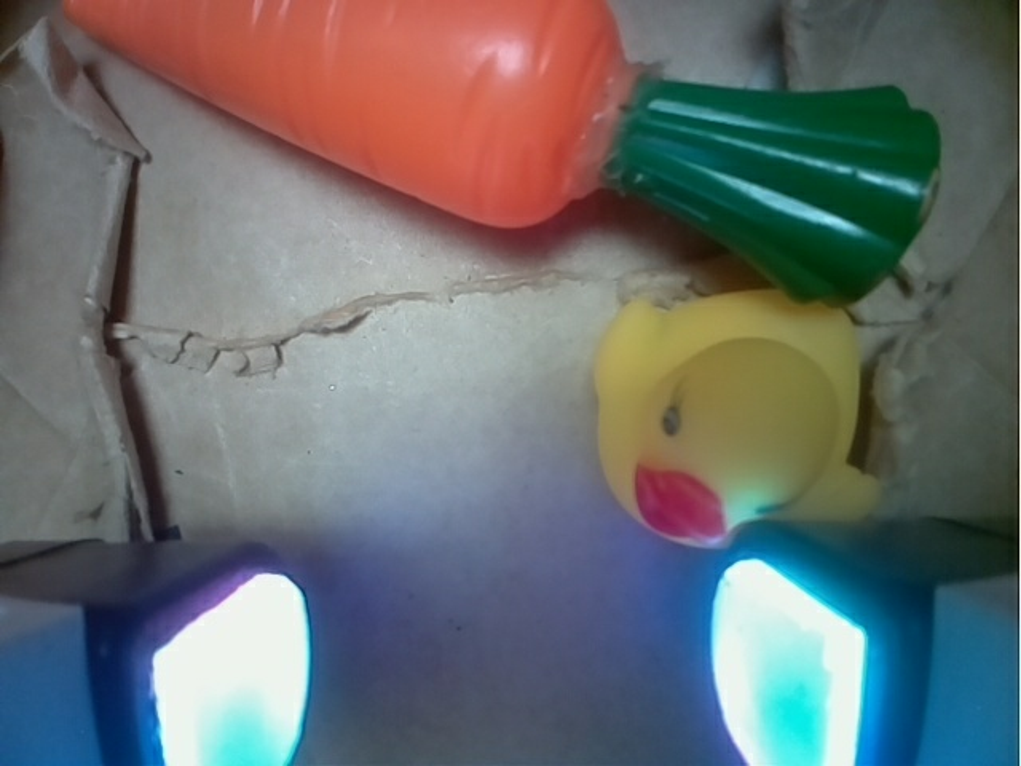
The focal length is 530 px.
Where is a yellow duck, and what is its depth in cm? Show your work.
Position in the image: (728, 391)
Edge pixels: (598, 434), (857, 397)
Size in the image = √((857 − 598)² + (434 − 397)²) = 262 px
True size ≈ 3.3 cm
Depth = focal length × true size ÷ size in the image = 530 × 3.3 ÷ 262 = 6.7 cm
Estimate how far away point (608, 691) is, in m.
0.076
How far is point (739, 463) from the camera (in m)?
0.063
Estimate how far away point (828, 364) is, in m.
0.062
